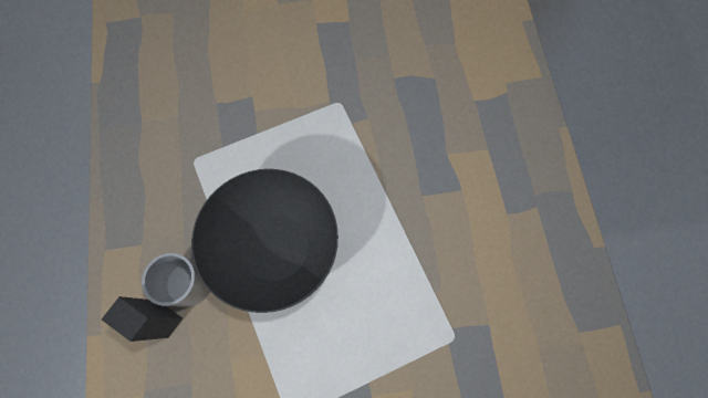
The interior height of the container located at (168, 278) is 3 in.
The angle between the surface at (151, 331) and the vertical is 0 deg.
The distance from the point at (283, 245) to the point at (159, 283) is 7 in.
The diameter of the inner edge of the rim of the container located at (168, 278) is 2 in.
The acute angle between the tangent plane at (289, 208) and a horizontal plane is 37 deg.
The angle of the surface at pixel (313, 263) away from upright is 50 deg.
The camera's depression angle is 74 deg.
